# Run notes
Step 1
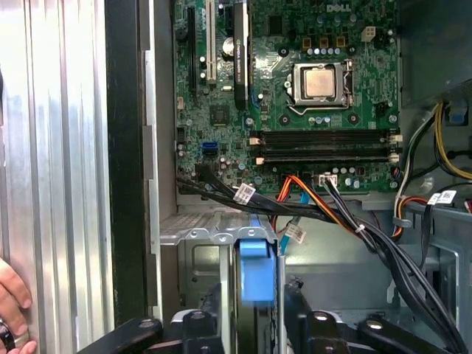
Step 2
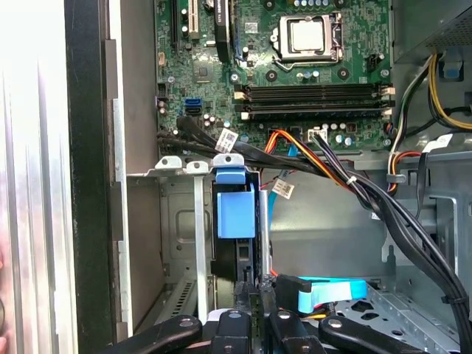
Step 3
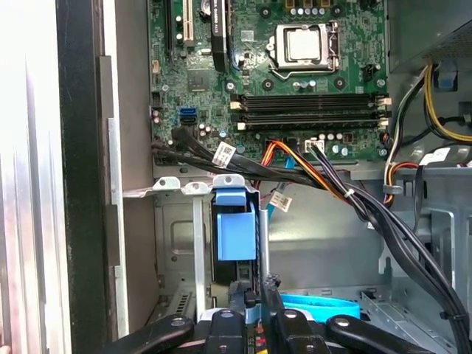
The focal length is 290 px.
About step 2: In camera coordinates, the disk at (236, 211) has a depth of 165 millimeters.
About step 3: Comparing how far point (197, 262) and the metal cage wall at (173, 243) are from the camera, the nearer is point (197, 262).
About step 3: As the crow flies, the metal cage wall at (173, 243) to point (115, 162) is 182 millimeters.
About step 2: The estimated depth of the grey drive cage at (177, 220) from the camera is 321 millimeters.
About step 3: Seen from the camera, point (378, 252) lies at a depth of 325 millimeters.
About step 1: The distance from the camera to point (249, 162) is 321 millimeters.
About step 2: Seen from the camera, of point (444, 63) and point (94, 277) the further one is point (444, 63).
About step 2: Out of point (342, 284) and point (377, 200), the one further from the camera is point (377, 200).
